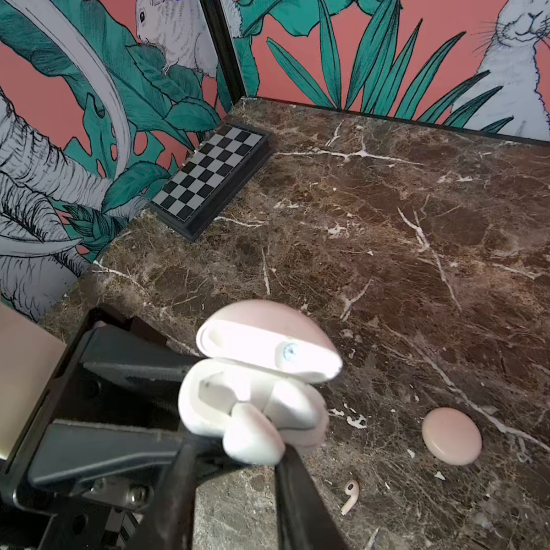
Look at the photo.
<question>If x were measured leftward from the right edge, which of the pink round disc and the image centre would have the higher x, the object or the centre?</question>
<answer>the centre</answer>
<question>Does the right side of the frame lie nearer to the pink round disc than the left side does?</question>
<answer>yes</answer>
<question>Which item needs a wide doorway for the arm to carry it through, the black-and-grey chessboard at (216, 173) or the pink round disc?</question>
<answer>the black-and-grey chessboard</answer>
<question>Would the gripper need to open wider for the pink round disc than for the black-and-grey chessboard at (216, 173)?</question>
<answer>no</answer>
